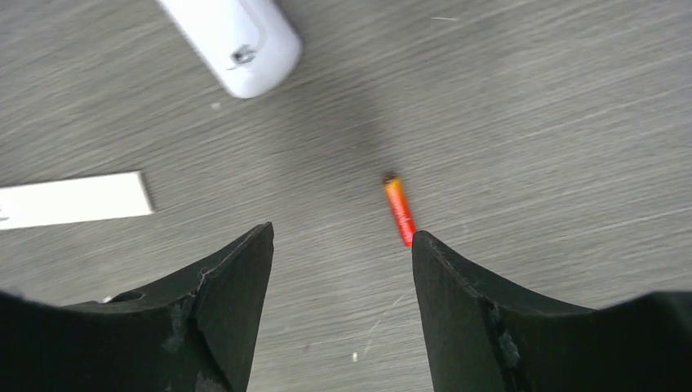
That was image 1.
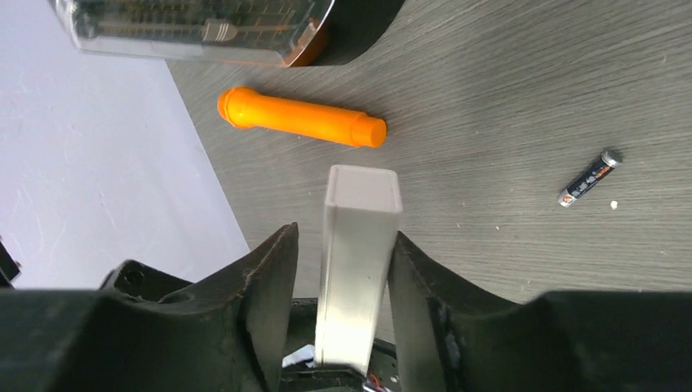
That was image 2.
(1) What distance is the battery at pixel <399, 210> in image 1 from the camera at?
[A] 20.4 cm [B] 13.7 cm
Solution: [A]
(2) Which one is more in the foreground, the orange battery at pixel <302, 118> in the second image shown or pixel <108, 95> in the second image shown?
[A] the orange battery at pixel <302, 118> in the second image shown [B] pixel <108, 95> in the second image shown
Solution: [A]
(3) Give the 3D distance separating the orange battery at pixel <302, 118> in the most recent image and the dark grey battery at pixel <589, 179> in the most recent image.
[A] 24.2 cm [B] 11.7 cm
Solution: [A]
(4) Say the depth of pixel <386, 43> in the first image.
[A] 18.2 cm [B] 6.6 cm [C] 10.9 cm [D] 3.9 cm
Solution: [A]
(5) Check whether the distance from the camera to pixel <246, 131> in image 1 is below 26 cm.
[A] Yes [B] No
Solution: [A]
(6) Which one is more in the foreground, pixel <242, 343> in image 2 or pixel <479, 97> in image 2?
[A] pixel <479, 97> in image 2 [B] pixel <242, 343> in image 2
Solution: [B]
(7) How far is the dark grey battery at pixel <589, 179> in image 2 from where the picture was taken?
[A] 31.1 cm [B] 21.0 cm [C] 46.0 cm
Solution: [B]
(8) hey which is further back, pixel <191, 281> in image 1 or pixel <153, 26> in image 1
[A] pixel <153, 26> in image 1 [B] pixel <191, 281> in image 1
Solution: [A]
